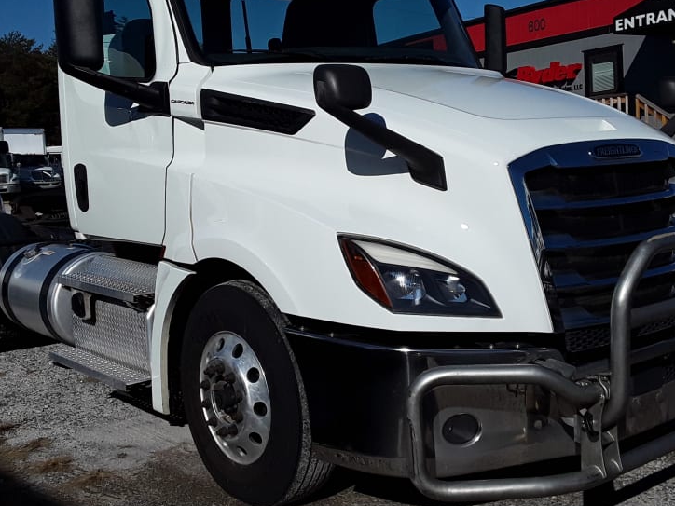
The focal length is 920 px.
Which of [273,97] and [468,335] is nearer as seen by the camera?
[468,335]

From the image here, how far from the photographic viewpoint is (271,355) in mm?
3606

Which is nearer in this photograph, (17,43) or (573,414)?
(573,414)

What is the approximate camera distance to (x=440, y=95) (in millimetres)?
3877

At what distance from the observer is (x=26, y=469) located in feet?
15.3

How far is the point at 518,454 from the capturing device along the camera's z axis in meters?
3.21

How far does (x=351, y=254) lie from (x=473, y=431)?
0.75 m

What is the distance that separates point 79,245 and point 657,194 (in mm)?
3846

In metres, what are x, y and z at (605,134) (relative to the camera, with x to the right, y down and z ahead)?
(1.06, -0.47, 3.63)

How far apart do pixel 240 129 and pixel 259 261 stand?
691 millimetres

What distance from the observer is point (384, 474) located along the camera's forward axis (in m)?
3.25

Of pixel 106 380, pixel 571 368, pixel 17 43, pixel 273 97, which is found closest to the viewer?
pixel 571 368

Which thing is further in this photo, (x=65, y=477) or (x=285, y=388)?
(x=65, y=477)

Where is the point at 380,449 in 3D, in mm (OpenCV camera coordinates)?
(153, 691, 3245)

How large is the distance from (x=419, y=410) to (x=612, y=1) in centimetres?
1630

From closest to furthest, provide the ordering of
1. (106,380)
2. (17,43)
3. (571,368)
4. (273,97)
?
(571,368), (273,97), (106,380), (17,43)

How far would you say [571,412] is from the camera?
3162mm

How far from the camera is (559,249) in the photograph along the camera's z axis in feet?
10.9

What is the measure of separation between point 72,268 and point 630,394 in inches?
141

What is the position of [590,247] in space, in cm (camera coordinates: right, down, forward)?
(94, -2, 342)

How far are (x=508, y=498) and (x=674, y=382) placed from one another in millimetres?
973

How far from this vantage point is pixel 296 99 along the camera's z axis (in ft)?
12.4

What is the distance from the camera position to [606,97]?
16.0 meters
